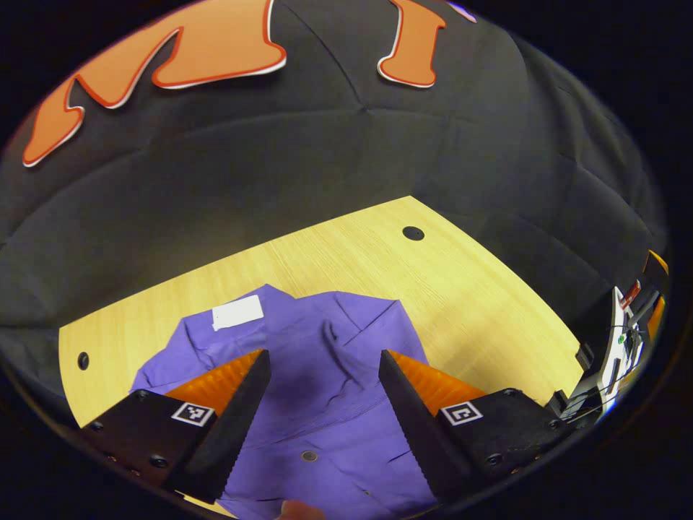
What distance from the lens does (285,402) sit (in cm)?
26.7

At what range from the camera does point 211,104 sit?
7.50 inches

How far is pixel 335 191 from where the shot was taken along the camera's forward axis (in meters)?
0.48

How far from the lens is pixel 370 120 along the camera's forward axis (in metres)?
0.35

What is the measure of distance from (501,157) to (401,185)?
0.32 meters

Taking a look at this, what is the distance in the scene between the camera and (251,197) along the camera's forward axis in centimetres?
37.4

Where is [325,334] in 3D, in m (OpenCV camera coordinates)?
(-0.032, 0.140, 0.361)

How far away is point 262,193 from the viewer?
38.0cm

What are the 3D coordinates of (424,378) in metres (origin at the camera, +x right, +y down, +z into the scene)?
(0.044, 0.073, 0.106)

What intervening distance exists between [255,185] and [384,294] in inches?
12.88

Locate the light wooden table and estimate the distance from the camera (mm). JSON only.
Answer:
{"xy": [474, 303], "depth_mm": 424}

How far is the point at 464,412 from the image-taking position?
65mm

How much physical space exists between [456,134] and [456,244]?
0.33 meters

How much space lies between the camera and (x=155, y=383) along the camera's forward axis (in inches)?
9.62

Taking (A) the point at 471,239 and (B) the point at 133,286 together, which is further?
(A) the point at 471,239

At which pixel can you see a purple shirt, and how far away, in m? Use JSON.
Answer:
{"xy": [323, 389], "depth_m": 0.288}

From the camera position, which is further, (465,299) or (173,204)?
(465,299)

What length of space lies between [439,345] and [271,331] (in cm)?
29.4

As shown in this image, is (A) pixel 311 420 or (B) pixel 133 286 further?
(B) pixel 133 286
